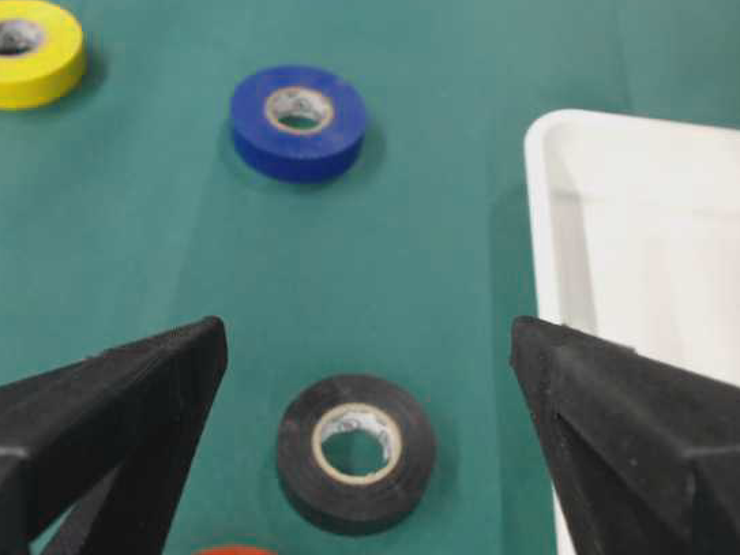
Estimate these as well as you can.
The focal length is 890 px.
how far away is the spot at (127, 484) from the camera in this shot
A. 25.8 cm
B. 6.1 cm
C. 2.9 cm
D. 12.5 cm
D
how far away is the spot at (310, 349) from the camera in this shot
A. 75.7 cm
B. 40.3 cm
B
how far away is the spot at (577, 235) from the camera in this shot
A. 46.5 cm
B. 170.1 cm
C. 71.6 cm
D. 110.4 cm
A
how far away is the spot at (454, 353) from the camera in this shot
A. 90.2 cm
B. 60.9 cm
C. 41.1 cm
C
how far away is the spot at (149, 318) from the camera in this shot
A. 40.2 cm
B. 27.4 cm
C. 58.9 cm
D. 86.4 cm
A
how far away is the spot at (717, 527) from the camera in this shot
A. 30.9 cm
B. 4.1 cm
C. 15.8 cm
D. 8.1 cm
D
